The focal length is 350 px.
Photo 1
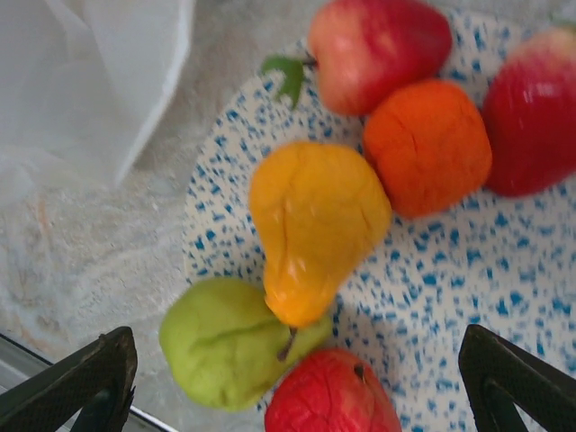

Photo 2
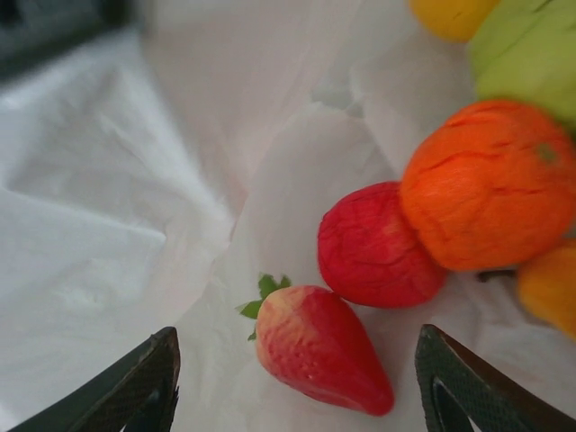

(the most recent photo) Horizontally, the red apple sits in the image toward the right.
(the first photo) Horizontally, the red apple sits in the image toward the right.
